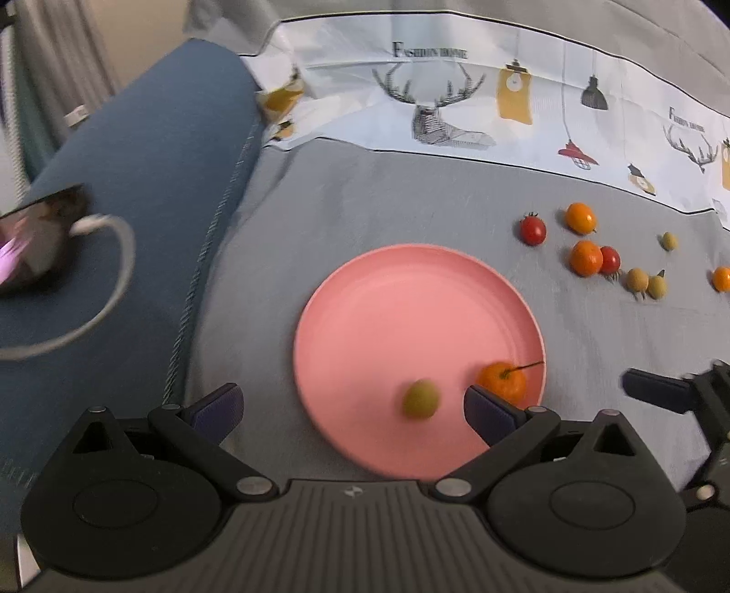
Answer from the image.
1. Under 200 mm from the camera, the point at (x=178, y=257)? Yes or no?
No.
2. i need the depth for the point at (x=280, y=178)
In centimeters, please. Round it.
About 38 cm.
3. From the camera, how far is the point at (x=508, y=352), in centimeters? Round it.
About 26 cm.
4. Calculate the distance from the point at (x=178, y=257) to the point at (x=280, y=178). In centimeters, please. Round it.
About 19 cm.
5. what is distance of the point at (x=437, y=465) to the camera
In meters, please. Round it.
About 0.22 m.
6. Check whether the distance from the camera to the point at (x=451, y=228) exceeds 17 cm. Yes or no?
Yes.
